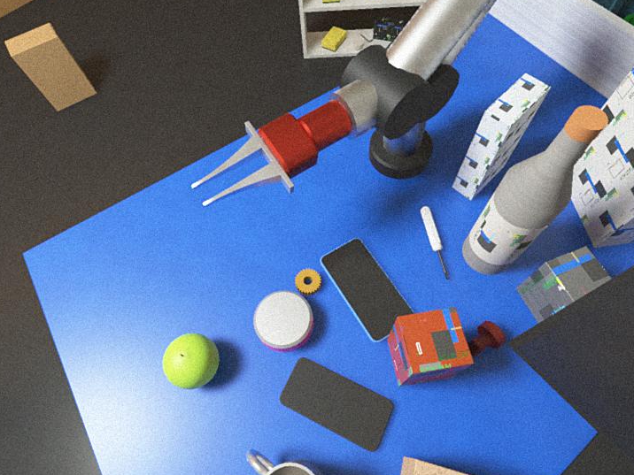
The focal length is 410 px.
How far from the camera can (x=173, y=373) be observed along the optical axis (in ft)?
1.745

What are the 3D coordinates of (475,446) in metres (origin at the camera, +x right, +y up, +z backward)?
(0.205, -0.270, -0.532)

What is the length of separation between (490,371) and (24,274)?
1.561 meters

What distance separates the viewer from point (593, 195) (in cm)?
63.3

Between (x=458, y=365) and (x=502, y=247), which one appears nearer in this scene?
(x=458, y=365)

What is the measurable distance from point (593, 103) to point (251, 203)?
666 millimetres

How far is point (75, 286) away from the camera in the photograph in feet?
2.169

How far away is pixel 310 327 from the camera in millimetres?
580

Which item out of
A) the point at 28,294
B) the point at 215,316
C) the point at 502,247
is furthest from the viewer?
the point at 28,294

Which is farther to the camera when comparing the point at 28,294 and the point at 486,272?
the point at 28,294

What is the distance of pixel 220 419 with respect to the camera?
1.841 ft

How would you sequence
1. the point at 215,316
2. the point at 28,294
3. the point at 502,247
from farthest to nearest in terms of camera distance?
the point at 28,294 > the point at 215,316 > the point at 502,247

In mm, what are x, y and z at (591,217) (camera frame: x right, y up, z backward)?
(427, 32, -645)

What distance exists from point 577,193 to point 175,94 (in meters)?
1.658

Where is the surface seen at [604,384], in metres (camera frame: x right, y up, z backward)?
(0.251, -0.128, -0.360)

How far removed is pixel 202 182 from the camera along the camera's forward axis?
48.2cm

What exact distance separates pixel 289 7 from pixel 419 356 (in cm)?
205.2

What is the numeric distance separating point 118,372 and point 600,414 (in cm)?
59.6

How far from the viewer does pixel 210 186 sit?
2.414 feet

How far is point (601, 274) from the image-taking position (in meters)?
0.521

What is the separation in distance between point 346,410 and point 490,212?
0.323 metres

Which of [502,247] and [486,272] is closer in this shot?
[502,247]

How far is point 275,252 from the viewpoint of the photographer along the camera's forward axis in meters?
0.671
